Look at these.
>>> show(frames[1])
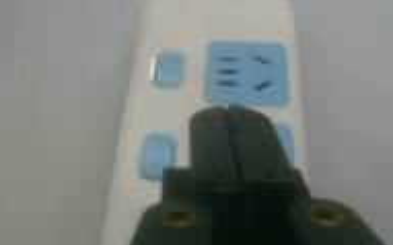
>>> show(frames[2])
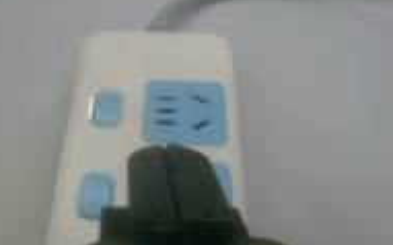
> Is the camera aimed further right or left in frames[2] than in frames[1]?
right
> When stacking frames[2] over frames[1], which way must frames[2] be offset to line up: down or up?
up
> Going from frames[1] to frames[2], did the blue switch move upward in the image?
no
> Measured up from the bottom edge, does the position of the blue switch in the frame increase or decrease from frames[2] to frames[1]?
increase
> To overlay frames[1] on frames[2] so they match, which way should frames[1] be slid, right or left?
left
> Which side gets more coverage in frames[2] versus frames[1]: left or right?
right
